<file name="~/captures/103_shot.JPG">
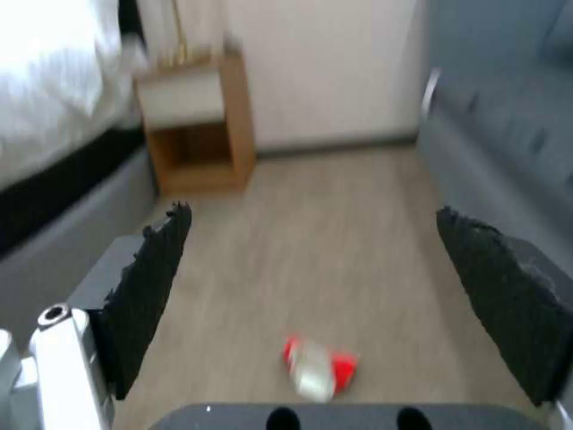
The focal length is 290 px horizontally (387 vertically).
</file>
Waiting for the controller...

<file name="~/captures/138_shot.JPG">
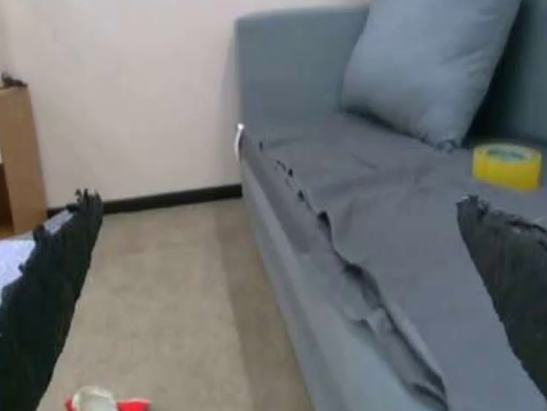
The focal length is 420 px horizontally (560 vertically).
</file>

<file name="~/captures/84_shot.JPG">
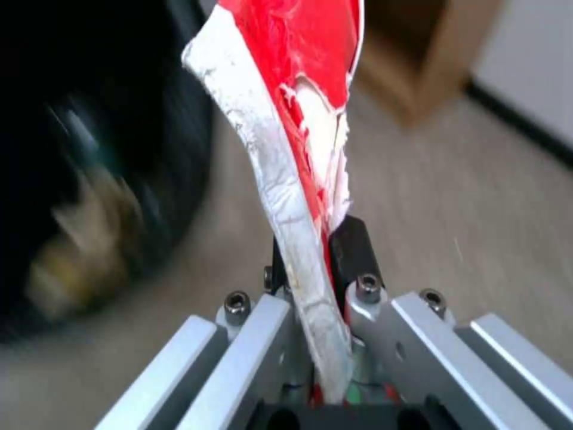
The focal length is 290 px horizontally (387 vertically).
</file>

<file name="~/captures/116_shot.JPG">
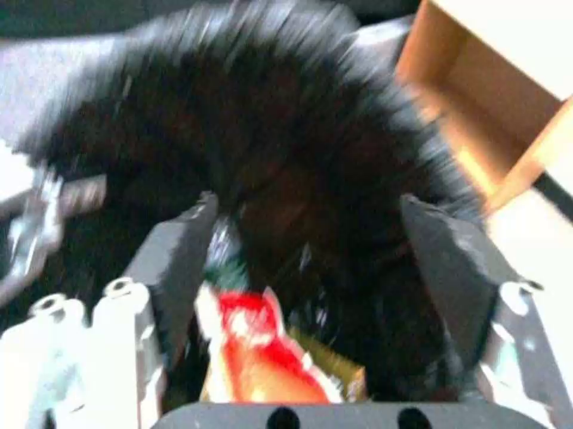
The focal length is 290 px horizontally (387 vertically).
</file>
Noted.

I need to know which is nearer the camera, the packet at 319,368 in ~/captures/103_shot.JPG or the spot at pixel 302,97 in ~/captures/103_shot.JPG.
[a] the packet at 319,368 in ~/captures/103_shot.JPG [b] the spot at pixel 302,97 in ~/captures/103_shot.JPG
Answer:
a
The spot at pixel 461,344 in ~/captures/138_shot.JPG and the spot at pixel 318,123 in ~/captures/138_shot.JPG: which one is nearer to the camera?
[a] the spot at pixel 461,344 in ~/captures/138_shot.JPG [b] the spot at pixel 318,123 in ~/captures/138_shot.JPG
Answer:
a
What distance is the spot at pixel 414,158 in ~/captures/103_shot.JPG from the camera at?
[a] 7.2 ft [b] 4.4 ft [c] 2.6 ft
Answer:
b
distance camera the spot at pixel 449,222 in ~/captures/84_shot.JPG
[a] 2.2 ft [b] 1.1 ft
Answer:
a
